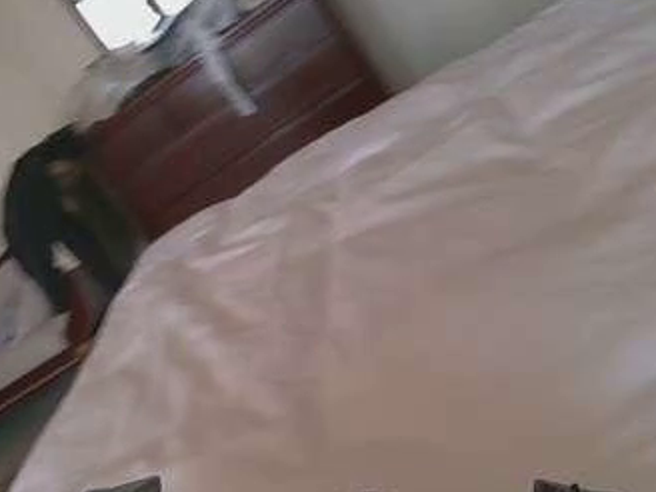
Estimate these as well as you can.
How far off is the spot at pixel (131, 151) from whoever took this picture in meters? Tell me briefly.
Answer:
Roughly 3.13 m from the viewpoint.
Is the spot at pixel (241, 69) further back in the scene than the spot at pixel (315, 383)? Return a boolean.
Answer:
True
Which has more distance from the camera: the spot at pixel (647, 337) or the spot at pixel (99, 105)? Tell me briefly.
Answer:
It would be the spot at pixel (99, 105).
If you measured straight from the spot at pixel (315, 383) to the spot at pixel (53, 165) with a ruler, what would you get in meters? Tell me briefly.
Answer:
About 2.45 m.
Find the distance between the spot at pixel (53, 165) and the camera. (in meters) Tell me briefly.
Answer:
2.90 m from the camera.
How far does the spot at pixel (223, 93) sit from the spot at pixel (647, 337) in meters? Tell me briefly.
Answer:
Around 2.68 m.
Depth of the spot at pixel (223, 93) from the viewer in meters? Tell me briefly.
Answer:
I'd say 3.03 m.
